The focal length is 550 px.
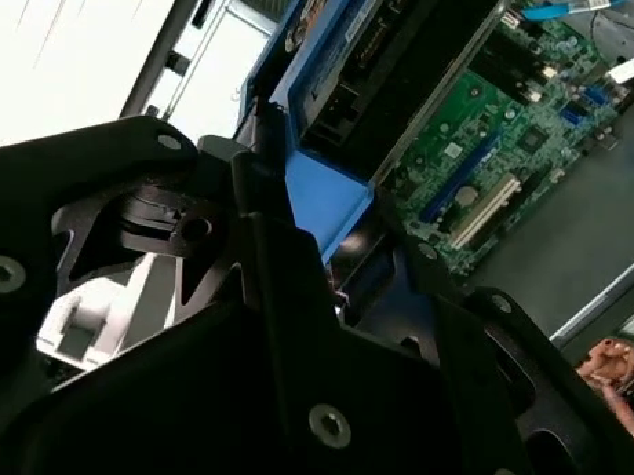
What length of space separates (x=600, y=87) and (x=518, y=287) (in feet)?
0.598

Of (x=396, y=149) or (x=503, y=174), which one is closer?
(x=396, y=149)

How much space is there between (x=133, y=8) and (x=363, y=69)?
0.192 metres

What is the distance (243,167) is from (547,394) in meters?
0.074

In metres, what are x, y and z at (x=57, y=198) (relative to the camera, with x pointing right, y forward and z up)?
(-0.039, 0.078, 0.006)

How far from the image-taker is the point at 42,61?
0.283 m

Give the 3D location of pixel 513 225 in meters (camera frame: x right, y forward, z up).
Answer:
(0.187, 0.533, 0.013)

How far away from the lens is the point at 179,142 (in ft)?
0.345

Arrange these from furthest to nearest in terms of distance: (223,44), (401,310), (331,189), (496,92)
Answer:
(496,92), (223,44), (331,189), (401,310)

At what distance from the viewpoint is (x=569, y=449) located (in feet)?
0.335

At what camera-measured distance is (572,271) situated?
0.452m

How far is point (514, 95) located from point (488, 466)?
431mm

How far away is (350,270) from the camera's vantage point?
5.37 inches

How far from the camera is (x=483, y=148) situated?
486 millimetres

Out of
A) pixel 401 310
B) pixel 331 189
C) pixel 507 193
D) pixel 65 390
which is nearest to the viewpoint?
pixel 65 390

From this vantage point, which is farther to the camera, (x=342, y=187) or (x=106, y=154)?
(x=342, y=187)

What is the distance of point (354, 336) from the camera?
84mm

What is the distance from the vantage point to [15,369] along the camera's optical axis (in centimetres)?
6.7

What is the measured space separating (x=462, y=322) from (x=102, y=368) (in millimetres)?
62

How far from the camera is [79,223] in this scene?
87mm

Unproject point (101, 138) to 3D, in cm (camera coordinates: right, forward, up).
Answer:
(-3.8, 9.3, 1.8)

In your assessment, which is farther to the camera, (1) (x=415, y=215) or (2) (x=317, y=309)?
(1) (x=415, y=215)

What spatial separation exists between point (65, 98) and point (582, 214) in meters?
0.407
